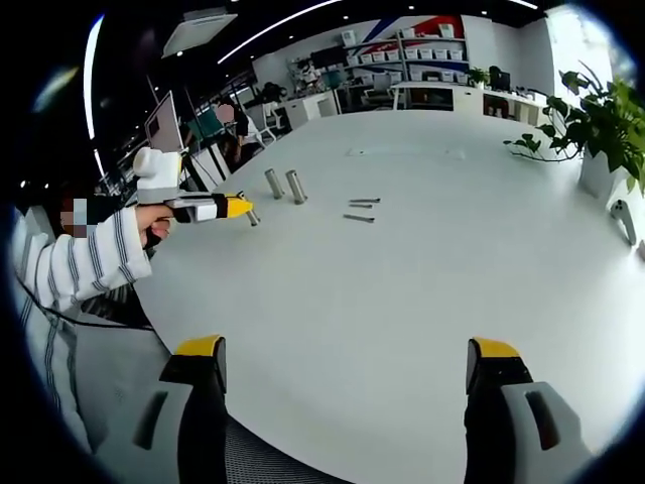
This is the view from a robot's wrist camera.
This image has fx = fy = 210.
Say which is nearer to the lens: the point at <452, 354> or the point at <253, 350>.
The point at <452, 354>
I'd like the distance from the camera to the point at <447, 93>. No need to be exact.
Around 127in
Depth reading at the point at <511, 176>? No need to be exact.
Around 13in
How much distance separates the camera from the point at <463, 122>? No need to be exact.
Around 24in
Judging by depth only, is the point at <381, 322> nearer to the viewer than the point at <408, 228>? Yes or no?
Yes
